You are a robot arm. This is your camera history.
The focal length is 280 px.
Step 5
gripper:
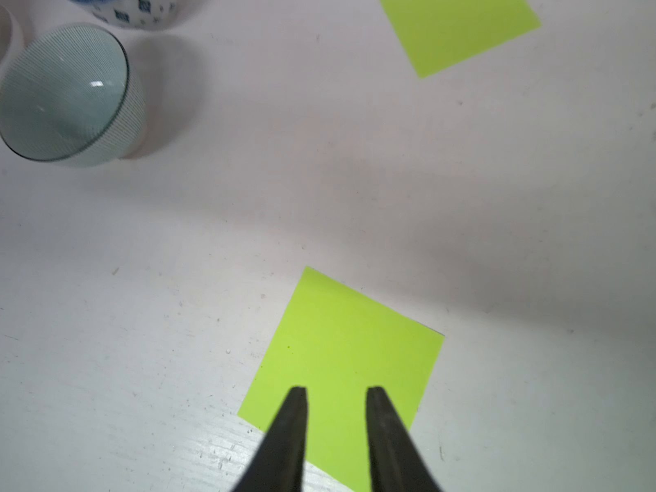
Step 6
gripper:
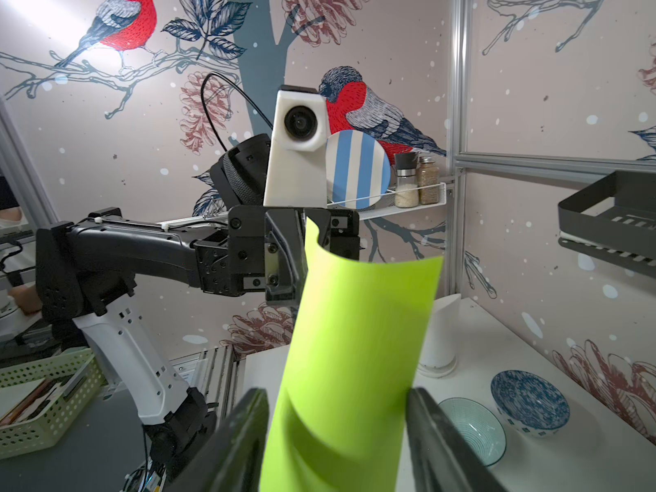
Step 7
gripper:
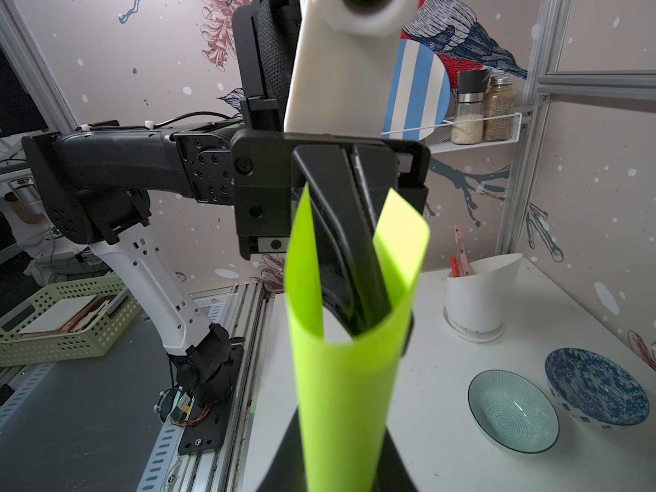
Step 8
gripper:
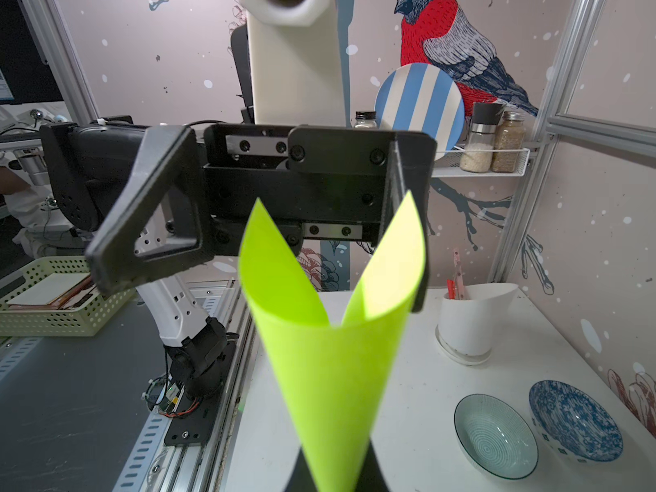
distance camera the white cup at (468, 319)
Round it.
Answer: approx. 52 centimetres
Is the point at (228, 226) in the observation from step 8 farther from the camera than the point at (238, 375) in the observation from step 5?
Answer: no
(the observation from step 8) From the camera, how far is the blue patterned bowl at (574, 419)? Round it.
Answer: approx. 46 centimetres
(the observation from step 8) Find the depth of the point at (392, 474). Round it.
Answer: approx. 42 centimetres
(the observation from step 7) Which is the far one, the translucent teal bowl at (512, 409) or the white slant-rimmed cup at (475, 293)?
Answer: the white slant-rimmed cup
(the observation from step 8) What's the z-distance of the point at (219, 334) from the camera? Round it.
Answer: approx. 51 centimetres
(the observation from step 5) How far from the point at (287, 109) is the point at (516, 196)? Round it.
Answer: approx. 21 centimetres
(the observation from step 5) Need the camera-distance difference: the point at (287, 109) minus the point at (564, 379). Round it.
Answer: approx. 7 centimetres
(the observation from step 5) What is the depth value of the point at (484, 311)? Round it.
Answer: approx. 20 centimetres
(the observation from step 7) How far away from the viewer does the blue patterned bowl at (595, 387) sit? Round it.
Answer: approx. 44 centimetres
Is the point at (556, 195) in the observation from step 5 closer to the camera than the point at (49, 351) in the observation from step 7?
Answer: yes
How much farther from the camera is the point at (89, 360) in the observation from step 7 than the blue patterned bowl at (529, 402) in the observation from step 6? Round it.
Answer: 13 centimetres
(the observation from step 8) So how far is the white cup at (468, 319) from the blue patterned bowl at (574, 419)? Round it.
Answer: approx. 22 centimetres
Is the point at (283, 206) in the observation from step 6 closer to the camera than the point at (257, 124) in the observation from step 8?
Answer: no
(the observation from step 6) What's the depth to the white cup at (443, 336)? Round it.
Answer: approx. 59 centimetres
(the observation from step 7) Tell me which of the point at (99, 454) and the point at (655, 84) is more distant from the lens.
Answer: the point at (99, 454)
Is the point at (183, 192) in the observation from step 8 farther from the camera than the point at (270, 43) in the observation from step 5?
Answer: no
